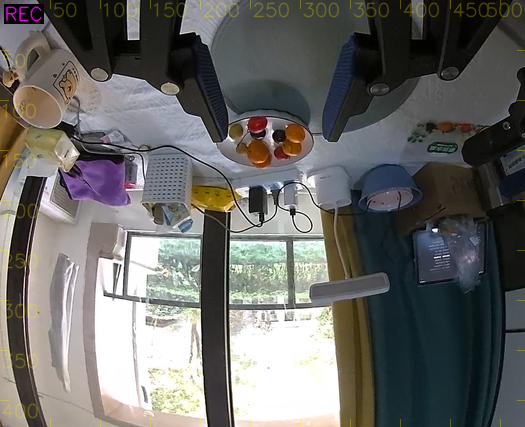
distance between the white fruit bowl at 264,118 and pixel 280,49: 0.129 m
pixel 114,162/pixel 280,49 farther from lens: Pixel 114,162
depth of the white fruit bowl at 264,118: 0.381 m
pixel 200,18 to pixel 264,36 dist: 0.085 m
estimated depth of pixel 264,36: 0.251 m
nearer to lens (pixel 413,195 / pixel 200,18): Pixel 200,18
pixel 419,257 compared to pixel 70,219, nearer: Pixel 419,257
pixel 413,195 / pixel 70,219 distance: 2.536 m
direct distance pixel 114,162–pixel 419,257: 0.838 m
